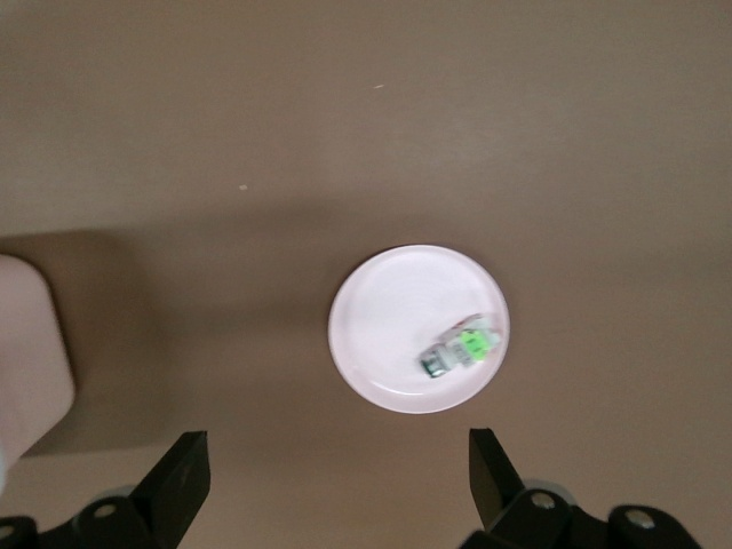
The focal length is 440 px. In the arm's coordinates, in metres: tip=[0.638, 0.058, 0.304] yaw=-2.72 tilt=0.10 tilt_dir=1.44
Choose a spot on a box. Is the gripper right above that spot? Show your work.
Box: at (29, 343)
Where the gripper would land: (370, 275)
Gap right in the image ≈ -0.327 m
Gap up in the image ≈ -0.054 m
Image right, in the arm's axes = (cos(yaw), sin(yaw)) = (cos(-2.72), sin(-2.72)) = (-0.912, -0.409)
Image up, in the arm's axes = (-sin(yaw), cos(yaw)) = (0.409, -0.912)
Move = gap right · image right + gap up · image up = -0.327 · (-0.912, -0.409) + (-0.054) · (0.409, -0.912) = (0.276, 0.183) m
Goal = tip + move = (0.638, 0.058) + (0.276, 0.183) = (0.914, 0.241) m
Length of the move = √(0.276² + 0.183²) = 0.331 m
Lined up (within 0.02 m)? 0.331 ≥ 0.02, so no
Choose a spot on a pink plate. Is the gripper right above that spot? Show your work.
Pink plate: at (383, 320)
Where the gripper would land: (370, 275)
Gap right in the image ≈ 0.013 m
Gap up in the image ≈ -0.049 m
Image right, in the arm's axes = (cos(yaw), sin(yaw)) = (cos(-2.72), sin(-2.72)) = (-0.912, -0.409)
Image up, in the arm's axes = (-sin(yaw), cos(yaw)) = (0.409, -0.912)
Move = gap right · image right + gap up · image up = 0.013 · (-0.912, -0.409) + (-0.049) · (0.409, -0.912) = (-0.032, 0.039) m
Goal = tip + move = (0.638, 0.058) + (-0.032, 0.039) = (0.606, 0.097) m
Length of the move = √((-0.032)² + 0.039²) = 0.050 m
Lined up (within 0.02 m)? 0.050 ≥ 0.02, so no
